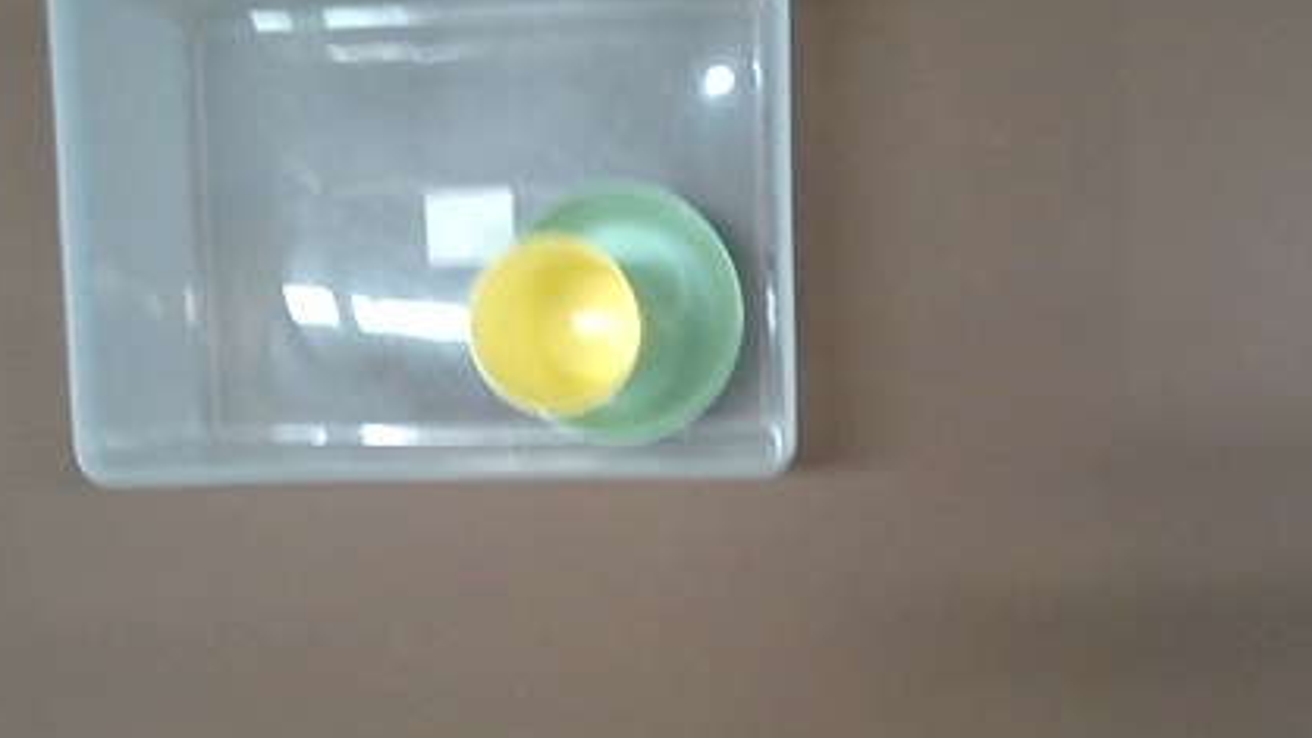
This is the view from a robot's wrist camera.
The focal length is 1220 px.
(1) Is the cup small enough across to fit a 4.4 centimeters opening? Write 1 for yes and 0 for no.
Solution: 0
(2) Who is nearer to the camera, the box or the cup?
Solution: the cup
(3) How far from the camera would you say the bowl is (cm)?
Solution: 55.4 centimeters
